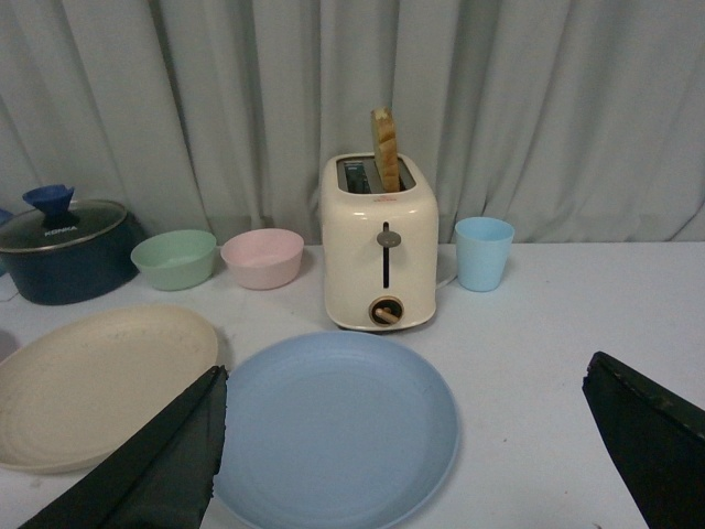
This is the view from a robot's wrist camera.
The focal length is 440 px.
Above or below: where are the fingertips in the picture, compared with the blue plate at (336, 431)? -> In the picture, the fingertips are above the blue plate at (336, 431).
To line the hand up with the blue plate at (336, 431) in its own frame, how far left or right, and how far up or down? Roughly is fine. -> Go 2 centimetres left and 25 centimetres down.
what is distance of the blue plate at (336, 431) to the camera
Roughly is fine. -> 40 centimetres, roughly.
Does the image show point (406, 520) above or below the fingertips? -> In the image, point (406, 520) is below the fingertips.
